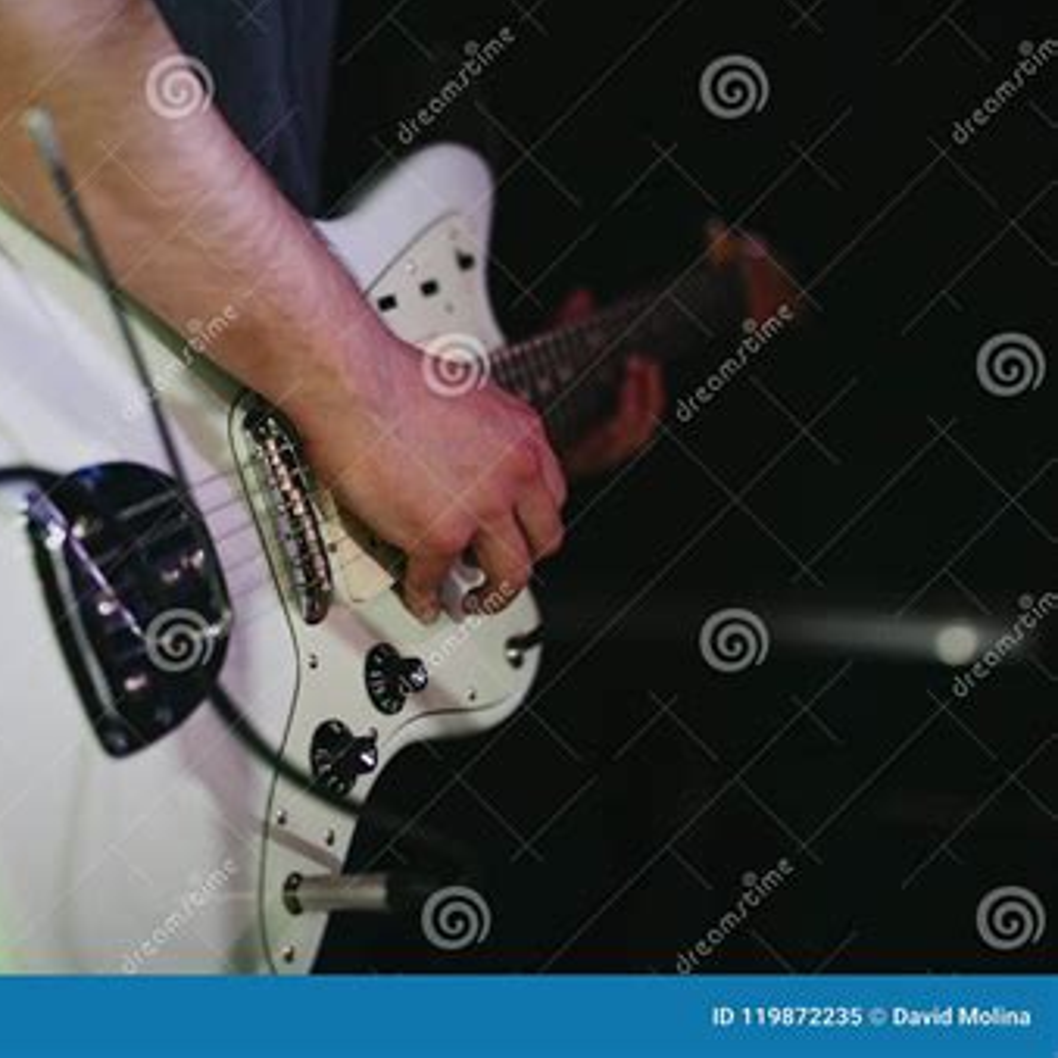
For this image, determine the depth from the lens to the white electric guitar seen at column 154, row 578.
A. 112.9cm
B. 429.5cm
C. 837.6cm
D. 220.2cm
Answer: A
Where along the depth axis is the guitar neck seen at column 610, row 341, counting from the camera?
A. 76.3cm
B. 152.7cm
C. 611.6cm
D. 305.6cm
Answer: B
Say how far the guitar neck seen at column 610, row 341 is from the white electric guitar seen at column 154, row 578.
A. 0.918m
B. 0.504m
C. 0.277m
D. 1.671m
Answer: B
